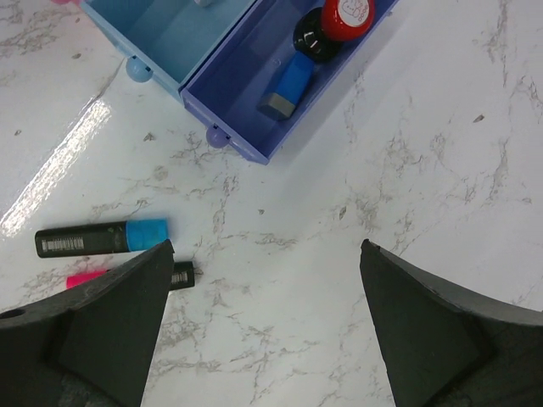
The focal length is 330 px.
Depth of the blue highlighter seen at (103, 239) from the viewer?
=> about 10.8 inches
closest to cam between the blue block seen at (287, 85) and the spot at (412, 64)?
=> the blue block seen at (287, 85)
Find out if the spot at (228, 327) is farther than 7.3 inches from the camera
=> yes
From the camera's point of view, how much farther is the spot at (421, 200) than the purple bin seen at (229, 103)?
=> about 2.0 inches
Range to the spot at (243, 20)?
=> about 8.6 inches
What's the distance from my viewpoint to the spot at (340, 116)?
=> about 12.4 inches
